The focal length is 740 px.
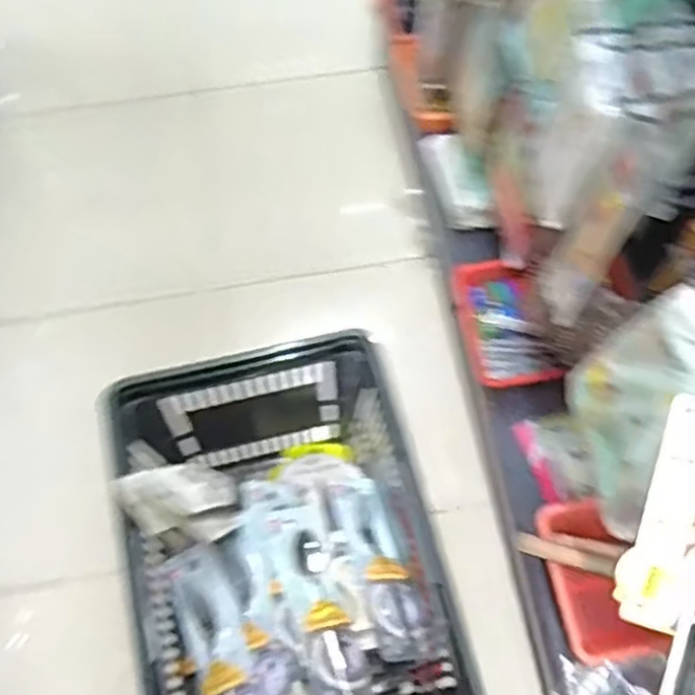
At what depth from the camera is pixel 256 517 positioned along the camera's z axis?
89.6cm

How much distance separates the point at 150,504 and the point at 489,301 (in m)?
0.862

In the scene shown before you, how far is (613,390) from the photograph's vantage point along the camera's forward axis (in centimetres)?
91.8

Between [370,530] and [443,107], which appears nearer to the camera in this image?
[370,530]

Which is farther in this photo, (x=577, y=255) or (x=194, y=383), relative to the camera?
(x=577, y=255)

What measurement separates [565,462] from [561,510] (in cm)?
10.1

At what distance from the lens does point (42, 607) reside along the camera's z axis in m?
1.663

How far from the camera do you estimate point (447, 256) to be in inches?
67.41

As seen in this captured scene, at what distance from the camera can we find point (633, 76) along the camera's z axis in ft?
2.968

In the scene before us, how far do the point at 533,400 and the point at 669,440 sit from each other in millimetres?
967

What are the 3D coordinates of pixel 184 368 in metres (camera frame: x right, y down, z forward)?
(-0.189, 0.026, 0.873)

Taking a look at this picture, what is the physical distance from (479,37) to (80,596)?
145.0cm

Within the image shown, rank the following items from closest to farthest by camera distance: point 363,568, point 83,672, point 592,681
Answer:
point 363,568 → point 592,681 → point 83,672

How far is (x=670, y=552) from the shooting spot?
45.5 centimetres

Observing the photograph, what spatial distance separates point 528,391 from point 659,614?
973 millimetres

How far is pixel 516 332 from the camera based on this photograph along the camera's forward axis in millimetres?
1439

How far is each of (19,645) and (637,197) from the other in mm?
1527

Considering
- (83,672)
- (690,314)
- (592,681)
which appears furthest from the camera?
(83,672)

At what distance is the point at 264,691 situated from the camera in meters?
0.775

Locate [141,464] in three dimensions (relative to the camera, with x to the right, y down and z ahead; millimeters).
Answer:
(-243, 139, 886)

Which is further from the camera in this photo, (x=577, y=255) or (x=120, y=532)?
(x=577, y=255)

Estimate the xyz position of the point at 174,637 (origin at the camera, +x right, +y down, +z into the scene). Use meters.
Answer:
(-0.186, 0.312, 0.790)

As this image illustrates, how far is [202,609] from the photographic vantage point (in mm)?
824
